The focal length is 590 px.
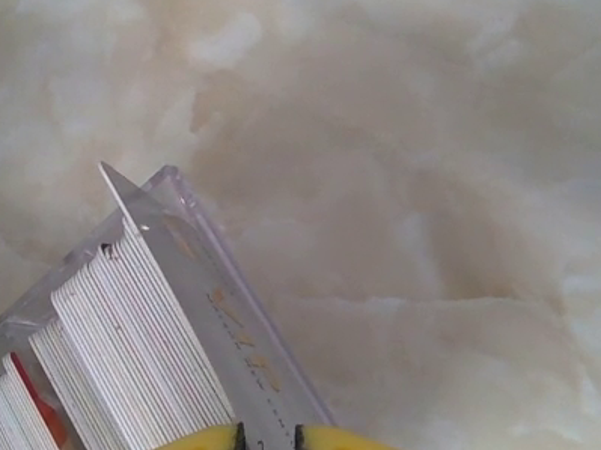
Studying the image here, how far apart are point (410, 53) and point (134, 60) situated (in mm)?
92

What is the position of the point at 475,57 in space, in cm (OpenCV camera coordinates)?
(5.0, -4.8, 17.4)

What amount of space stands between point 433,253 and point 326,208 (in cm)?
3.4

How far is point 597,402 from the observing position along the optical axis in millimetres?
164

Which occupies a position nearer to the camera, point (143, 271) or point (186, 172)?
point (143, 271)

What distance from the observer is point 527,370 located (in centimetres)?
16.8

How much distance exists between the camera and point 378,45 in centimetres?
18.0

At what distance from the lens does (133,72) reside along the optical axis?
0.654 ft

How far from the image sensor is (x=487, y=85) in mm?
173

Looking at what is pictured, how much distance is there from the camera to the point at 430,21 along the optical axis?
17.7 cm

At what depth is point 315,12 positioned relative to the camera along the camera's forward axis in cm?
18.5

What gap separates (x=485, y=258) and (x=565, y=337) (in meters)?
0.030

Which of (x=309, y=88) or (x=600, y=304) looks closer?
(x=600, y=304)

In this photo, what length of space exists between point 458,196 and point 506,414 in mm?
63

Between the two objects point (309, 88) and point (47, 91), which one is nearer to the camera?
point (309, 88)

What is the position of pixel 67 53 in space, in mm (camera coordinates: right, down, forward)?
(-83, -61, 206)

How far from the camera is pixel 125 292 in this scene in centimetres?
10.7

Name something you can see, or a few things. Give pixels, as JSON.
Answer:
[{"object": "clear box", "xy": [164, 200]}]
